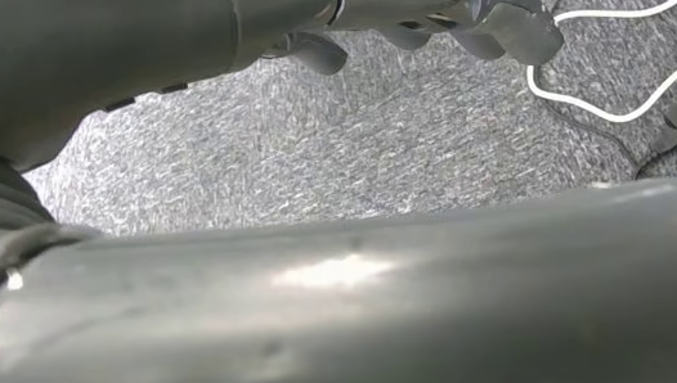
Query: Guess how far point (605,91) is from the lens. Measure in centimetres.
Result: Approx. 60.3 cm
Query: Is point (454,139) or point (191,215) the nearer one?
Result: Point (454,139)
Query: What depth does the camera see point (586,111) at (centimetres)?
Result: Approx. 60.9 cm
